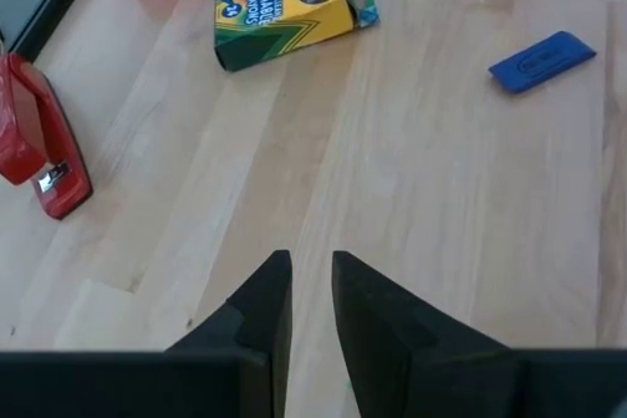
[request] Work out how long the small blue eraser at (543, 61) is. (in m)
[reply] End to end, the small blue eraser at (543, 61) spans about 0.048 meters.
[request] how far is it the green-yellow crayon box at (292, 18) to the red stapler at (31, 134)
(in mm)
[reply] Taking depth into account, the green-yellow crayon box at (292, 18) and the red stapler at (31, 134) are 200 millimeters apart.
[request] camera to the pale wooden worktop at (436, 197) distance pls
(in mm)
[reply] The pale wooden worktop at (436, 197) appears at a camera distance of 210 millimeters.
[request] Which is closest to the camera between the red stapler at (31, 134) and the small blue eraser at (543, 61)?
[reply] Depth-wise, of the red stapler at (31, 134) and the small blue eraser at (543, 61), the nearer is the small blue eraser.
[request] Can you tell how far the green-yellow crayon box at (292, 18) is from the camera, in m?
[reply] The camera is separated from the green-yellow crayon box at (292, 18) by 0.271 meters.
